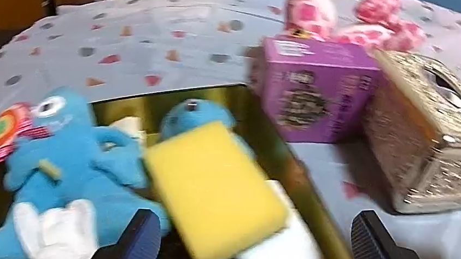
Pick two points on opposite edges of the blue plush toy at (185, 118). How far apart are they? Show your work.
Physical size ≈ 6.8 cm
Endpoints: (161, 122), (229, 111)
Apparent size = sqrt((229 - 161)^2 + (122 - 111)^2) = 69 px
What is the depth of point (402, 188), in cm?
29.0
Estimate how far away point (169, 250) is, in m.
0.225
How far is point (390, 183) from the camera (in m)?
0.313
